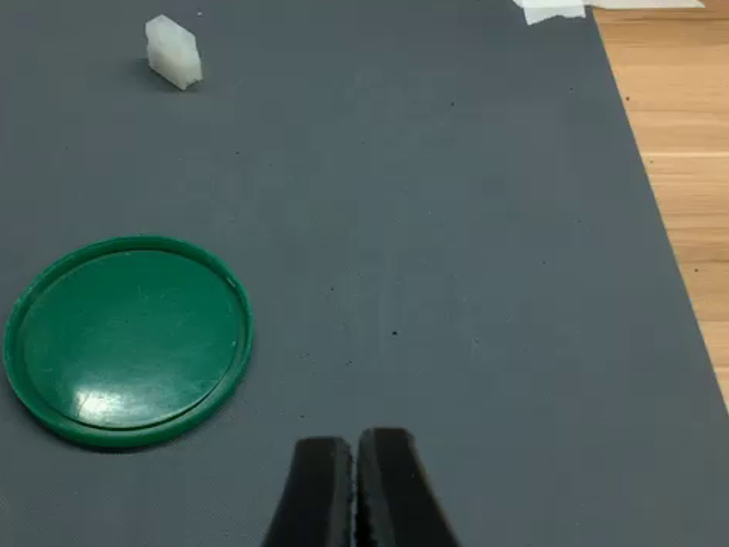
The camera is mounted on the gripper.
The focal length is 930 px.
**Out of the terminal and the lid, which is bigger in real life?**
the lid

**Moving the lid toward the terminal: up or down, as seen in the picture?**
up

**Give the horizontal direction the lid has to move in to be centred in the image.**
right

